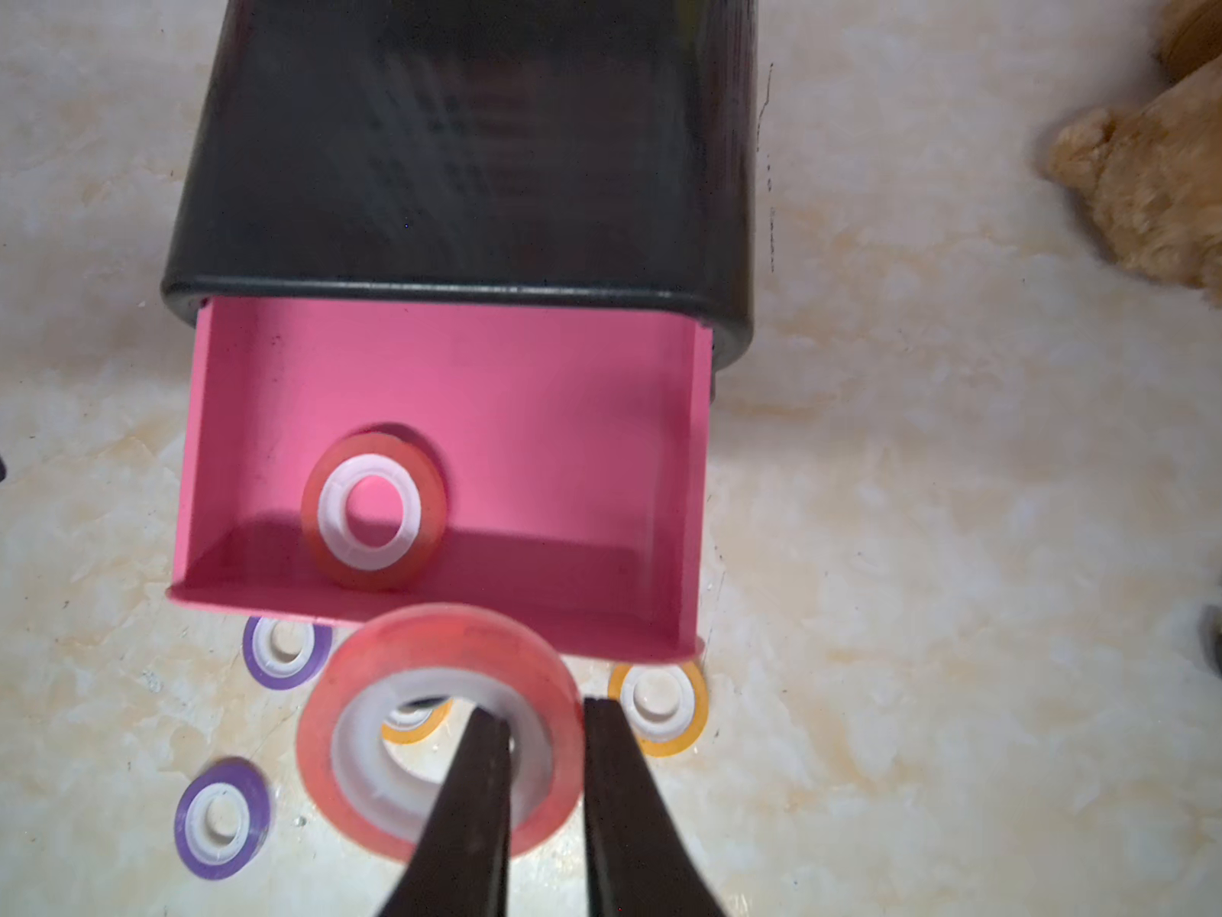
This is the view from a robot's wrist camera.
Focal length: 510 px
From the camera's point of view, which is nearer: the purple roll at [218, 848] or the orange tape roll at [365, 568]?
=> the orange tape roll
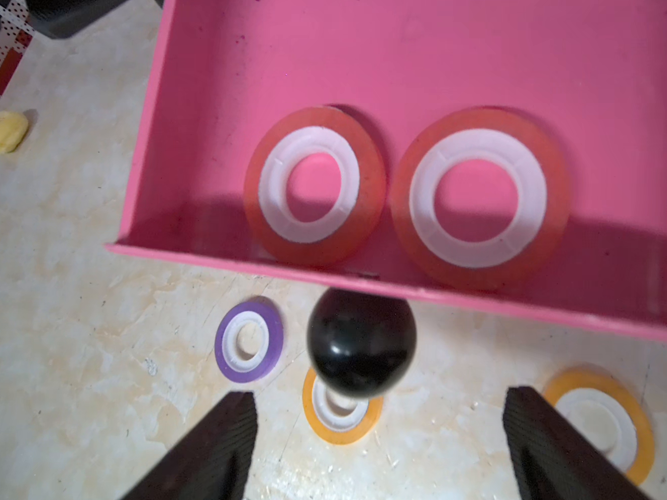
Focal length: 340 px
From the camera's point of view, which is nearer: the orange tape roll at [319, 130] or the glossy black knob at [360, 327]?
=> the glossy black knob
